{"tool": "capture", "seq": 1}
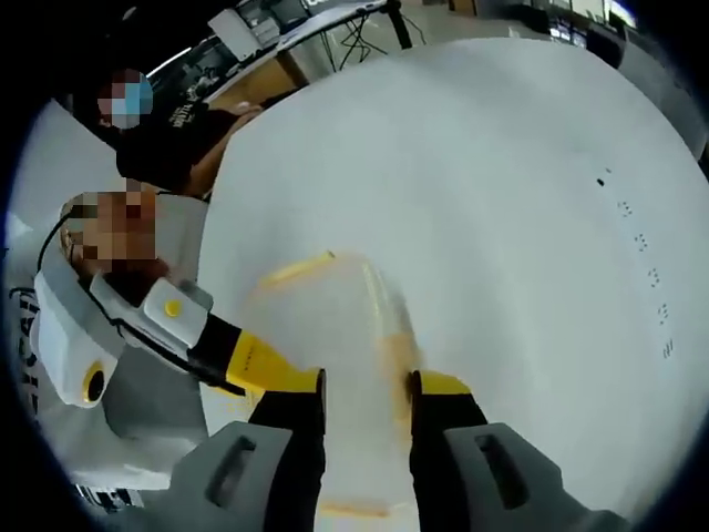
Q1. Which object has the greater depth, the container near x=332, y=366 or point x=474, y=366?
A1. container near x=332, y=366

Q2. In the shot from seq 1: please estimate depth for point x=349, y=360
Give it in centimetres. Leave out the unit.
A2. 19.7

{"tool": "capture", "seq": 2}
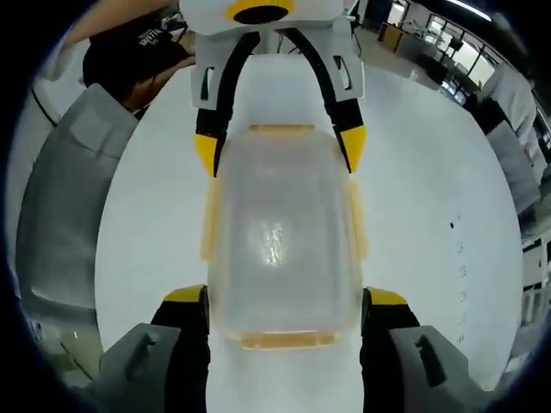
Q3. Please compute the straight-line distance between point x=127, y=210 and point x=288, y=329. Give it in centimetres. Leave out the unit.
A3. 26.5

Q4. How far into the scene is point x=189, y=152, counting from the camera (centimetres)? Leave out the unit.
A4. 23.4

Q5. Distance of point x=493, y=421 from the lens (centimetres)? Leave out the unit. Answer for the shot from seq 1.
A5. 13.7

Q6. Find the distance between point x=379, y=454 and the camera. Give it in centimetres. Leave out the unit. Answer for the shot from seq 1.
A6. 15.9

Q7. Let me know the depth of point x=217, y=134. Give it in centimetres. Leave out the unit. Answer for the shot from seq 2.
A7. 13.1

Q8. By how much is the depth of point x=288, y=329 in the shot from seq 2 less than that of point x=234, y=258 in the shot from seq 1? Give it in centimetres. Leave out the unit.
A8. 17.3

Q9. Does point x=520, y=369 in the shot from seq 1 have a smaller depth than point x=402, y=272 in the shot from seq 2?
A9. yes

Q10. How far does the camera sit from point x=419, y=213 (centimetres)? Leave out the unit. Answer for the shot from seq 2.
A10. 20.8

